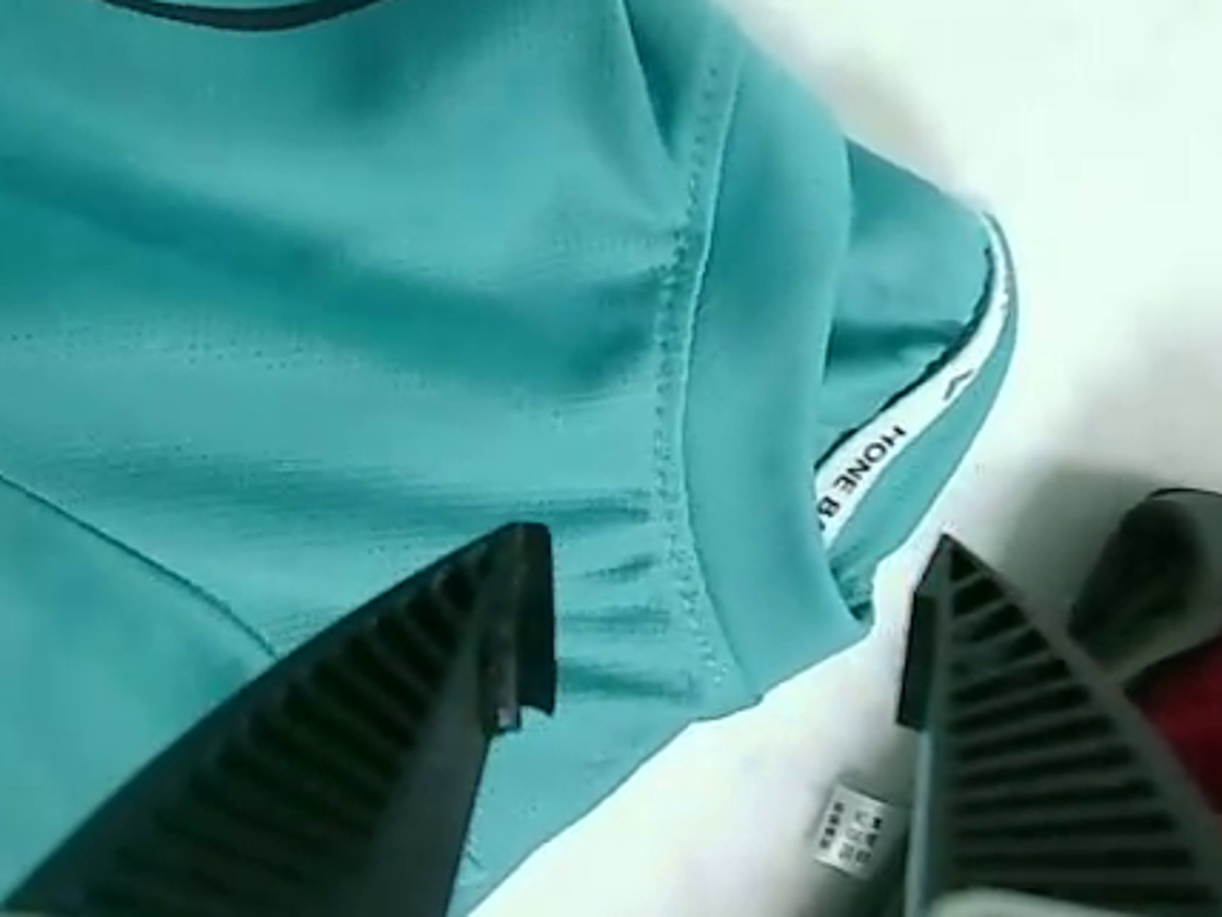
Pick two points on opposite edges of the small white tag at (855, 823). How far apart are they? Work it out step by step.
Real span ≈ 1.3 cm
Opposite edges: (836, 869), (867, 795)
Apparent span = sqrt((867 - 836)^2 + (869 - 795)^2) = 80 px
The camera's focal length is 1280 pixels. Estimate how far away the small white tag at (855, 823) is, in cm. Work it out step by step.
Depth = focal length * real span / apparent span = 1280 * 1.3 / 80 = 20.8 cm
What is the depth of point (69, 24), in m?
0.169
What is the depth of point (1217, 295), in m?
0.203
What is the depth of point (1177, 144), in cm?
19.7
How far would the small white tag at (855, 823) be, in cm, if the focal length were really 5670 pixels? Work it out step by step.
Depth = focal length * real span / apparent span = 5670 * 1.3 / 80 = 92.1 cm
